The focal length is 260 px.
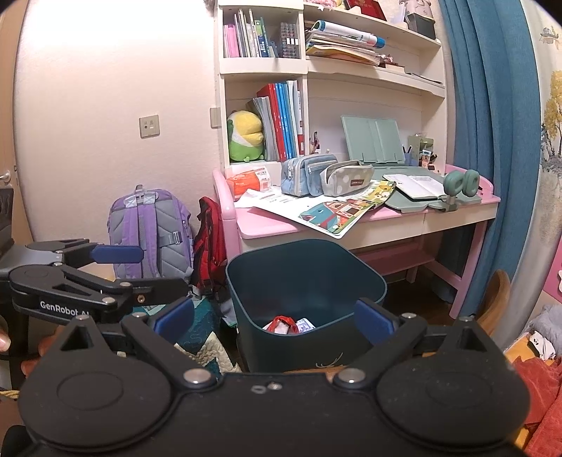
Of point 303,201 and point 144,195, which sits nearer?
point 303,201

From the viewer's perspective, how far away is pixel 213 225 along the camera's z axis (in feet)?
2.78

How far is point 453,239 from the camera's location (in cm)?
117.8

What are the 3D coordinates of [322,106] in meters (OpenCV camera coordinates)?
(0.194, -0.567, 1.001)

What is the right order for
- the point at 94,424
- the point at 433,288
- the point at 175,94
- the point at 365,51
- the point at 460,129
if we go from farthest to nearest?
the point at 433,288 > the point at 460,129 > the point at 175,94 > the point at 365,51 > the point at 94,424

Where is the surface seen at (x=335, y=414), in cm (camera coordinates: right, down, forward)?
(1.2, 3.6, 4.4)

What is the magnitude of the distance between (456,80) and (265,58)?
0.95 metres

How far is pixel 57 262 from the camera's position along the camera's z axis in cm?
13.9

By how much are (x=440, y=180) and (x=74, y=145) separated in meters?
1.50

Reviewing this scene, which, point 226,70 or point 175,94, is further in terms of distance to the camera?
point 175,94

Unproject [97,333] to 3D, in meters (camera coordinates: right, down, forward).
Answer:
(-0.060, 0.031, 0.069)

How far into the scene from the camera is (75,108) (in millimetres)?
748

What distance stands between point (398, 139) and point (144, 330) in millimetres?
1244

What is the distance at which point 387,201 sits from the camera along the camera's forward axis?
2.240 feet

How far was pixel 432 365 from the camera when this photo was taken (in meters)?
0.05

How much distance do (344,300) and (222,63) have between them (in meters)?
0.78

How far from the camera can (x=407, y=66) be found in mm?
1032

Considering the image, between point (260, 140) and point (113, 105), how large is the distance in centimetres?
63.8

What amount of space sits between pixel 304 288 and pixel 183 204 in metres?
0.65

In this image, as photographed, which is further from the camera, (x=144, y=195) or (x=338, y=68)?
(x=144, y=195)

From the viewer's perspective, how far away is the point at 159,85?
836mm

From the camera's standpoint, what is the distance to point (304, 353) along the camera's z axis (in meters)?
0.31

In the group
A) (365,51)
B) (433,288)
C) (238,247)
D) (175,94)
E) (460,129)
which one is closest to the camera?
(238,247)
